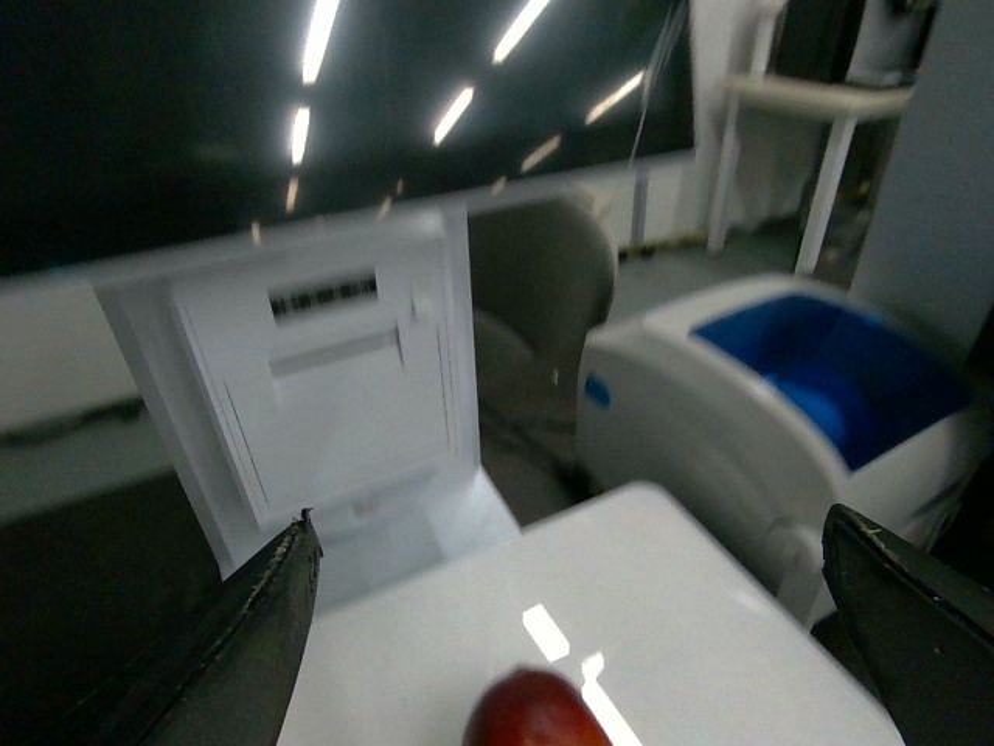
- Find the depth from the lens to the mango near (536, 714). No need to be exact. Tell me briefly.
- The mango near (536, 714) sits about 0.24 m away.
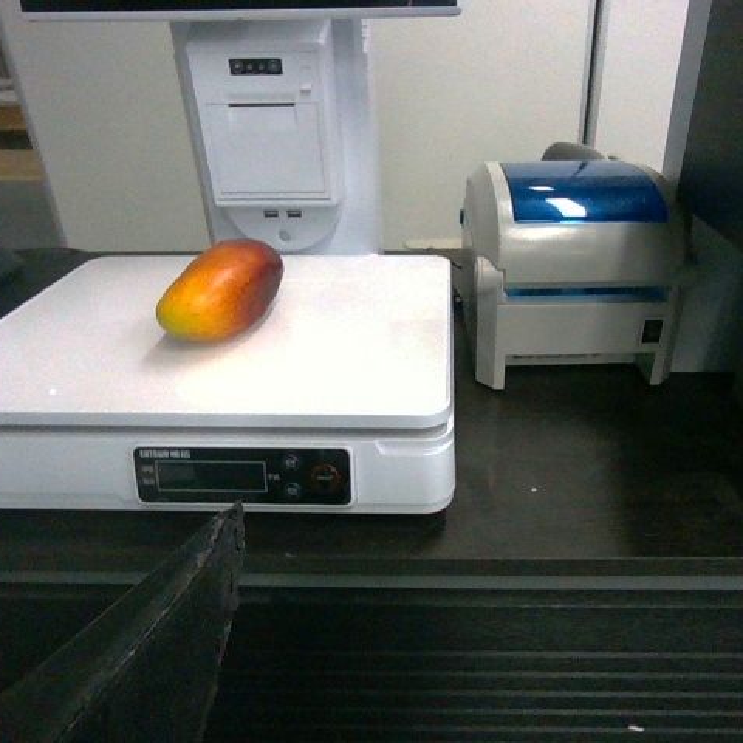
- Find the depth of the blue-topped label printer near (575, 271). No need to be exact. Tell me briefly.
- The blue-topped label printer near (575, 271) sits about 0.50 m away.
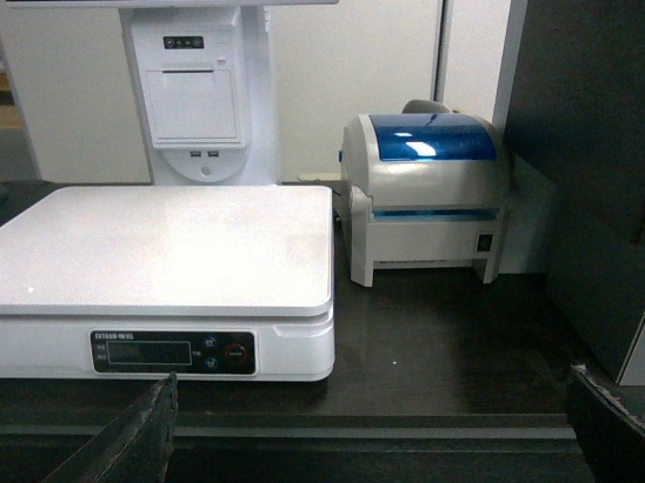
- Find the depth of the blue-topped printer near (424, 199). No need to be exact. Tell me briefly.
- The blue-topped printer near (424, 199) sits about 0.50 m away.
